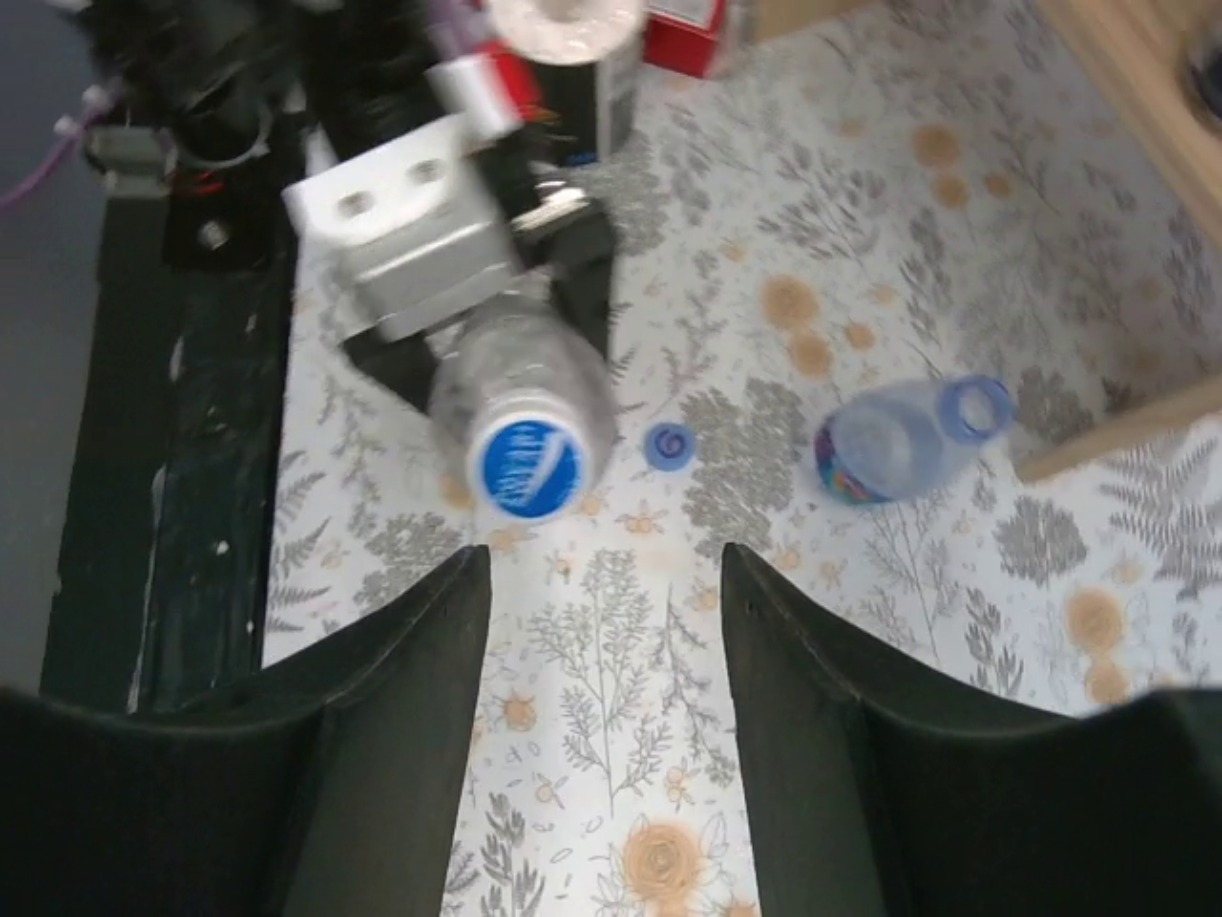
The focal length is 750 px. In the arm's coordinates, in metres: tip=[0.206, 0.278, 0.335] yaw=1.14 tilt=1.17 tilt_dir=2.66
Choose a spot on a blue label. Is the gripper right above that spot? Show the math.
Blue label: pixel (531, 463)
Going straight down, the gripper lands at: (552, 651)
Gap right in the picture ≈ -0.015 m
Gap up in the picture ≈ 0.027 m
Picture right, in the arm's axes = (cos(yaw), sin(yaw)) = (cos(1.14), sin(1.14)) = (0.418, 0.909)
Picture up, in the arm's axes = (-sin(yaw), cos(yaw)) = (-0.909, 0.418)
Move = gap right × picture right + gap up × picture up = -0.015 × (0.418, 0.909) + 0.027 × (-0.909, 0.418) = (-0.031, -0.002) m
New position = tip + move = (0.206, 0.278) + (-0.031, -0.002) = (0.175, 0.276) m
Length of the move = √((-0.031)² + (-0.002)²) = 0.031 m
Lined up (within 0.02 m)? 0.031 ≥ 0.02, so no
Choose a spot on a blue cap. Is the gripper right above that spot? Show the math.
Blue cap: pixel (669, 440)
Going straight down, the gripper lands at: (552, 651)
Gap right in the picture ≈ 0.071 m
Gap up in the picture ≈ 0.131 m
Picture right, in the arm's axes = (cos(yaw), sin(yaw)) = (cos(1.14), sin(1.14)) = (0.418, 0.909)
Picture up, in the arm's axes = (-sin(yaw), cos(yaw)) = (-0.909, 0.418)
Move = gap right × picture right + gap up × picture up = 0.071 × (0.418, 0.909) + 0.131 × (-0.909, 0.418) = (-0.089, 0.119) m
New position = tip + move = (0.206, 0.278) + (-0.089, 0.119) = (0.117, 0.397) m
Length of the move = √((-0.089)² + 0.119²) = 0.149 m
Lined up (within 0.02 m)? 0.149 ≥ 0.02, so no
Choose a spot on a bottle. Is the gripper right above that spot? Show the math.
Bottle: pixel (898, 444)
Going straight down, the gripper lands at: (552, 651)
Gap right in the picture ≈ 0.169 m
Gap up in the picture ≈ 0.096 m
Picture right, in the arm's axes = (cos(yaw), sin(yaw)) = (cos(1.14), sin(1.14)) = (0.418, 0.909)
Picture up, in the arm's axes = (-sin(yaw), cos(yaw)) = (-0.909, 0.418)
Move = gap right × picture right + gap up × picture up = 0.169 × (0.418, 0.909) + 0.096 × (-0.909, 0.418) = (-0.017, 0.194) m
New position = tip + move = (0.206, 0.278) + (-0.017, 0.194) = (0.189, 0.472) m
Length of the move = √((-0.017)² + 0.194²) = 0.195 m
Lined up (within 0.02 m)? 0.195 ≥ 0.02, so no
